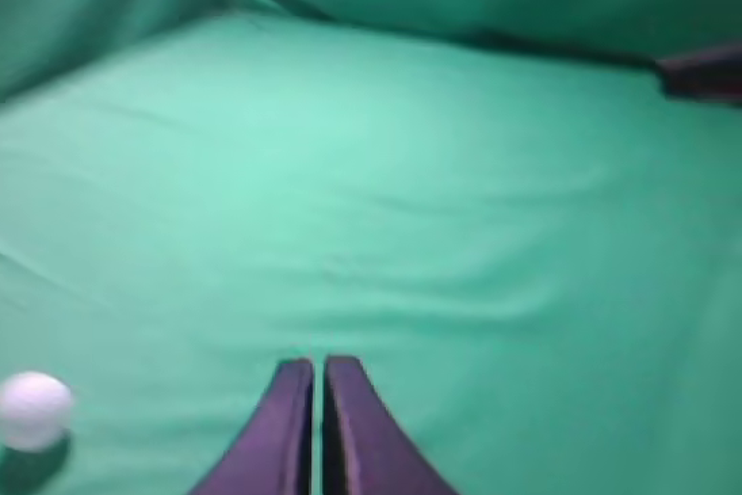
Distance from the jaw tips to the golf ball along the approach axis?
19cm.
